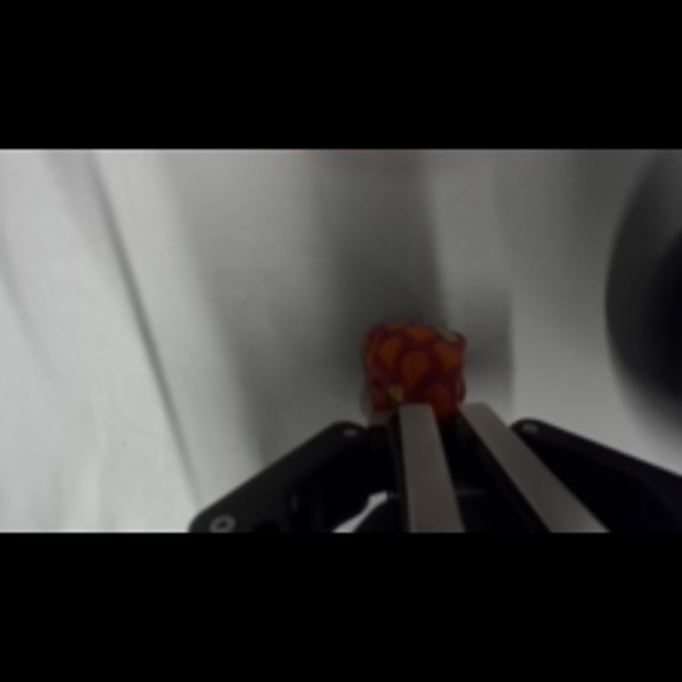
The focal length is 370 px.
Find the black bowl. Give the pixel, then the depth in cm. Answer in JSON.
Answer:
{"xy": [656, 290], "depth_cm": 17.5}

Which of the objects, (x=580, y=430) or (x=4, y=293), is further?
(x=580, y=430)

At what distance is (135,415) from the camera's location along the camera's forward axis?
0.187 meters

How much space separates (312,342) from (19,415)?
153mm

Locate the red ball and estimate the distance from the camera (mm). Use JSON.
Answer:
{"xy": [412, 363], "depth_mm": 134}

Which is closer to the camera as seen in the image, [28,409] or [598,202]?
[598,202]

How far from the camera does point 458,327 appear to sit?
178 mm

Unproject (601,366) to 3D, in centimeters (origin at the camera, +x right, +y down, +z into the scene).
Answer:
(13.0, 1.1, 18.4)

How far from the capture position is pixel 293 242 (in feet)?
0.549

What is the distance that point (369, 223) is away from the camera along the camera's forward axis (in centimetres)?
16.6

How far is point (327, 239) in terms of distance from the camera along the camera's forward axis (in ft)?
0.549

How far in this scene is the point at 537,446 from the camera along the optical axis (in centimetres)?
10.2

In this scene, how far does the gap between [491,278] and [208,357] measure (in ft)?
0.462

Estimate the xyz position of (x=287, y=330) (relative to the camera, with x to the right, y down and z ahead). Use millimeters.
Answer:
(-26, -7, 177)

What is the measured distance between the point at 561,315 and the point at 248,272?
0.151 metres

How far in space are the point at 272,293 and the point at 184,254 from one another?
0.142 ft

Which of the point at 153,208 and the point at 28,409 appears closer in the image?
the point at 153,208

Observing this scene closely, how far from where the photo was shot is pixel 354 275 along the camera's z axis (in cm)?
17.2

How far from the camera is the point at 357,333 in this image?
7.02 inches
